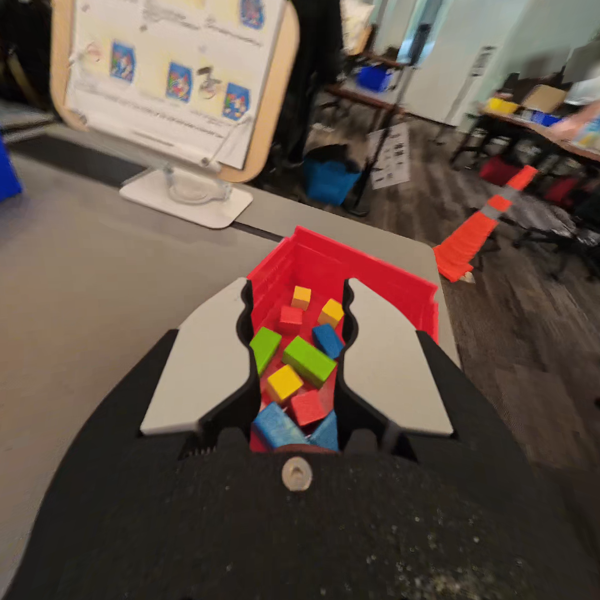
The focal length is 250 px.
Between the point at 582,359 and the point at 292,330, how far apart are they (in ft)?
6.685

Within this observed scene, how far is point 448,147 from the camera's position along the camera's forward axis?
4281 mm

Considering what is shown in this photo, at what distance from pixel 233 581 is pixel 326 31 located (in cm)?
172.4

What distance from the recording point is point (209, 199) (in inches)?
20.94

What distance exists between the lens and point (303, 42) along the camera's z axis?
1.149 metres

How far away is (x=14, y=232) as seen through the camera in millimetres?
378

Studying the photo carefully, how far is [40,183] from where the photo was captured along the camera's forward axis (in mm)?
461

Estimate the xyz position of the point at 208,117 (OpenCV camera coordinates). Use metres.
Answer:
(-0.132, -0.265, 0.366)

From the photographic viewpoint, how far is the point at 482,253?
2.076m

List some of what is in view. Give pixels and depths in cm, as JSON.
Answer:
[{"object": "red bin", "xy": [389, 285], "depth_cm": 35.9}]

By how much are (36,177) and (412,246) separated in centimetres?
77.5

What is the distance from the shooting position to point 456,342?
1363 millimetres

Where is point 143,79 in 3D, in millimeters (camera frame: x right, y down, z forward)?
(-225, -317, 361)

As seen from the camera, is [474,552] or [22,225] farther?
[22,225]

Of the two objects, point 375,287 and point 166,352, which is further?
point 375,287

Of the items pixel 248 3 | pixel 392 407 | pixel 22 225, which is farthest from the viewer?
pixel 22 225

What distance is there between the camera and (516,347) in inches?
56.31

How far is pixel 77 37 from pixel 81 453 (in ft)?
1.879
